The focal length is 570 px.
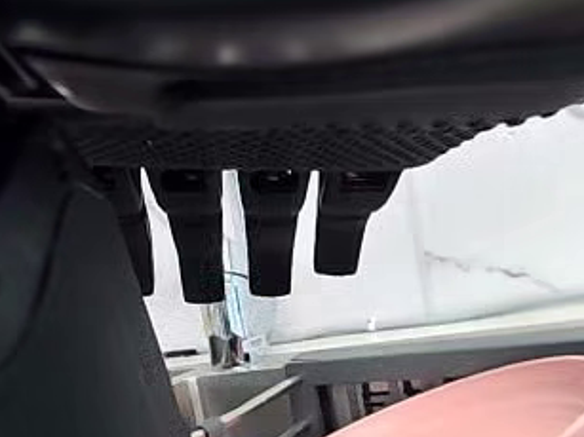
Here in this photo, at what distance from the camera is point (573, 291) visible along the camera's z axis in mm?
479

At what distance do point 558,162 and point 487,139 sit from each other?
0.057m

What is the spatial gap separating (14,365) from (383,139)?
0.188 feet

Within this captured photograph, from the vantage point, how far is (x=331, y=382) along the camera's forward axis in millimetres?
426

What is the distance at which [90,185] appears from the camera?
2.50 inches

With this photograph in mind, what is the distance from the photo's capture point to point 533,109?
6.8 cm

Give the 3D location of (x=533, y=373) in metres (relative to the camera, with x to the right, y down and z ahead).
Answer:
(0.136, 0.088, 0.330)

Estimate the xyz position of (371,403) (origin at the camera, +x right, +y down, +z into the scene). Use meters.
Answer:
(0.057, 0.135, 0.412)

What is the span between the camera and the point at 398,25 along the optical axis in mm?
56

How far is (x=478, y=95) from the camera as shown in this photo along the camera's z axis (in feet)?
0.212

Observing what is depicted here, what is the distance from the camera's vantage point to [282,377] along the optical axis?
0.442 metres

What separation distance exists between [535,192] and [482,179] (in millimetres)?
43

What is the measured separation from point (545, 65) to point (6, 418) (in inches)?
2.48

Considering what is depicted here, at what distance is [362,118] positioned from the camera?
0.225 feet

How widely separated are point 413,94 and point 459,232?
473 millimetres

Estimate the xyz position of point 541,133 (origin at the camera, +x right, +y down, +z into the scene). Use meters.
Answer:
(0.200, -0.067, 0.482)

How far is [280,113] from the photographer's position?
0.064 meters
